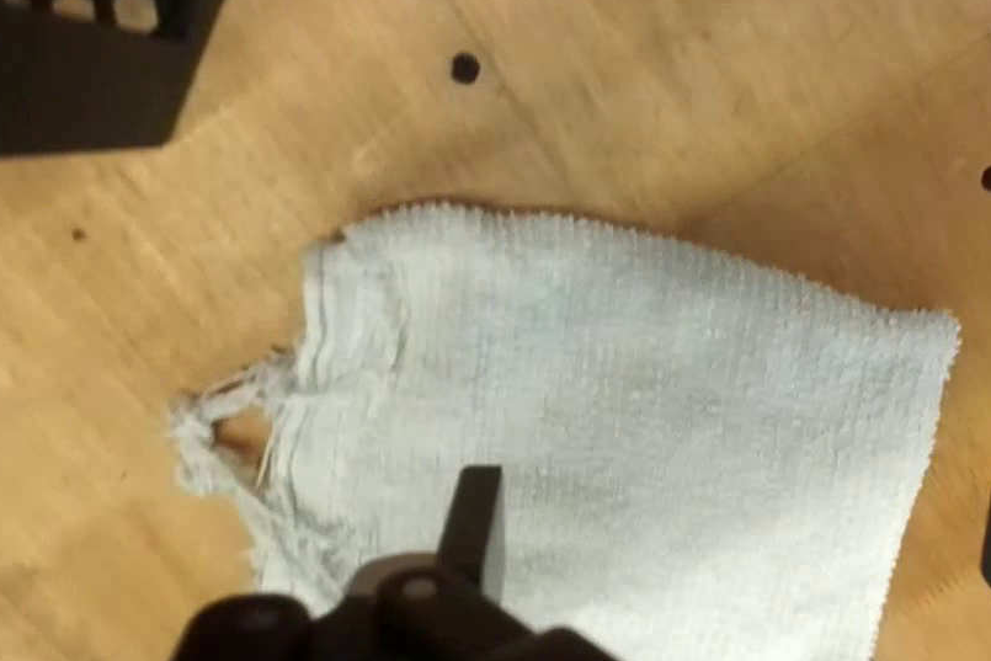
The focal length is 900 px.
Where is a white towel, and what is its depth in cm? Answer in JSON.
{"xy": [697, 400], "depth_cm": 30.0}
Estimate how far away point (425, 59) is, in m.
0.28
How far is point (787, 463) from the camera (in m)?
0.31
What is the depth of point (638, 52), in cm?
28.0
